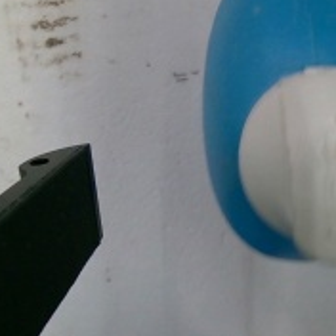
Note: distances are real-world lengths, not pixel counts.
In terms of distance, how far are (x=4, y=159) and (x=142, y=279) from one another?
11.8 centimetres

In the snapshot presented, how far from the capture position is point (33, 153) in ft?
0.951

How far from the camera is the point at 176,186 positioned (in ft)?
0.906

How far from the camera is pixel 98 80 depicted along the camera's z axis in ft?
0.894

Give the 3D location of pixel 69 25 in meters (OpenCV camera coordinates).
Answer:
(-0.059, -0.088, 0.269)

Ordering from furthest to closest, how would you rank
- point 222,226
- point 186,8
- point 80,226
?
point 222,226 → point 186,8 → point 80,226

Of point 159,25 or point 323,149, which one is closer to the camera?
point 323,149

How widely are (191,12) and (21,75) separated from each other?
11.3 cm

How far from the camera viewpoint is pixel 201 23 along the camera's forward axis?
253 mm

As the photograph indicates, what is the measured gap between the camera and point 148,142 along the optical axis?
0.899ft

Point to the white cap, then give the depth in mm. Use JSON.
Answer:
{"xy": [327, 172], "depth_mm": 68}

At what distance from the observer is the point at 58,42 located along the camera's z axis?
273mm

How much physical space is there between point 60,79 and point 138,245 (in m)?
0.118

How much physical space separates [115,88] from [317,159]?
0.711 feet

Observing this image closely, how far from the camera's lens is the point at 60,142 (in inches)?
11.22

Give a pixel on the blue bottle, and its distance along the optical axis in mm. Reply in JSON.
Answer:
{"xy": [297, 27], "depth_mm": 90}

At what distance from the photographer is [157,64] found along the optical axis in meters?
0.263

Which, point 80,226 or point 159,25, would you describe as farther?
point 159,25

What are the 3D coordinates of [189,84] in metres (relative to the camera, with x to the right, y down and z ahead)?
(0.014, -0.052, 0.262)
